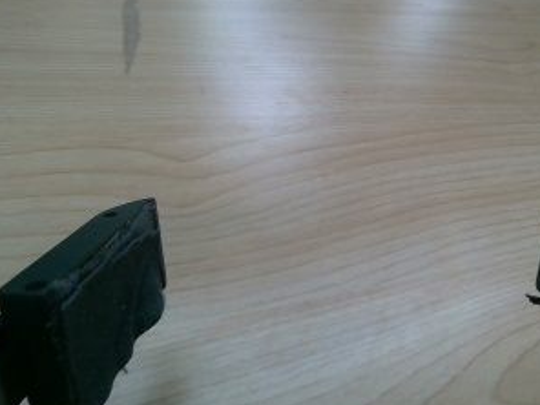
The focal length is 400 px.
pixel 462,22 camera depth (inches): 12
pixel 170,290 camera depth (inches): 5
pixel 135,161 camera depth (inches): 7
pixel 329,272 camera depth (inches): 6
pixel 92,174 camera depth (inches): 6
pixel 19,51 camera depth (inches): 8
